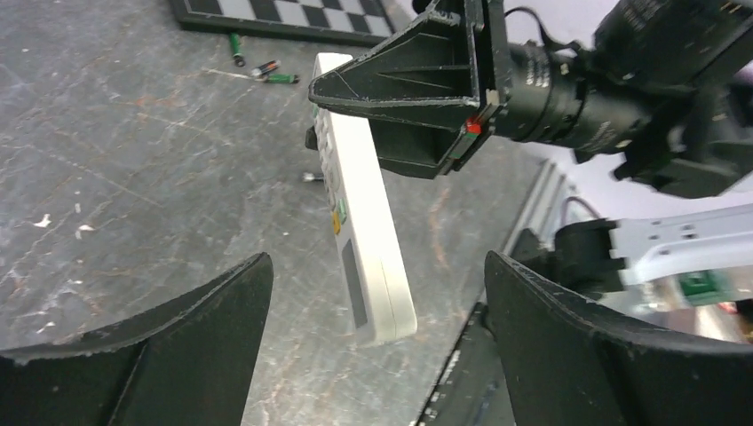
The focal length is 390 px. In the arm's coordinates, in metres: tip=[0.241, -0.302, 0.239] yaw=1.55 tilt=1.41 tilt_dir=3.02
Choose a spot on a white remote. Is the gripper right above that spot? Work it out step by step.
White remote: pixel (375, 277)
Going straight down, the gripper lands at: (361, 272)
Gap right in the image ≈ 0.007 m
Gap up in the image ≈ -0.001 m
Image right, in the arm's axes = (cos(yaw), sin(yaw)) = (cos(1.55), sin(1.55)) = (0.021, 1.000)
Image up, in the arm's axes = (-sin(yaw), cos(yaw)) = (-1.000, 0.021)
Move = gap right × image right + gap up × image up = 0.007 × (0.021, 1.000) + (-0.001) × (-1.000, 0.021) = (0.001, 0.007) m
Goal = tip + move = (0.241, -0.302) + (0.001, 0.007) = (0.242, -0.295) m
Length of the move = √(0.001² + 0.007²) = 0.007 m
Lined up (within 0.02 m)? 0.007 < 0.02, so yes
